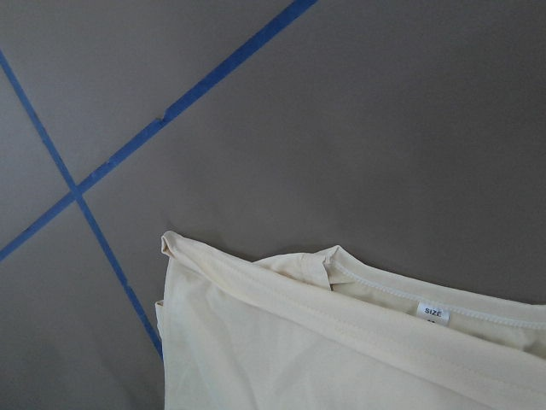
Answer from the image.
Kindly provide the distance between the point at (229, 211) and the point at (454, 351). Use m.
0.187 metres

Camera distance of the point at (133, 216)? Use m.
0.356 metres

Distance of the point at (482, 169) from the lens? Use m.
0.240 metres

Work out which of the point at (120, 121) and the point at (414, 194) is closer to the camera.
the point at (414, 194)

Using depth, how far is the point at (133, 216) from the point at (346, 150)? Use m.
0.202 metres

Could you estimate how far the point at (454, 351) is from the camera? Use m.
0.258 metres

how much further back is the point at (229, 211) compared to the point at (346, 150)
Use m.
0.045 metres

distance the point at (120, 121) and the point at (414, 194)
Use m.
0.245 metres

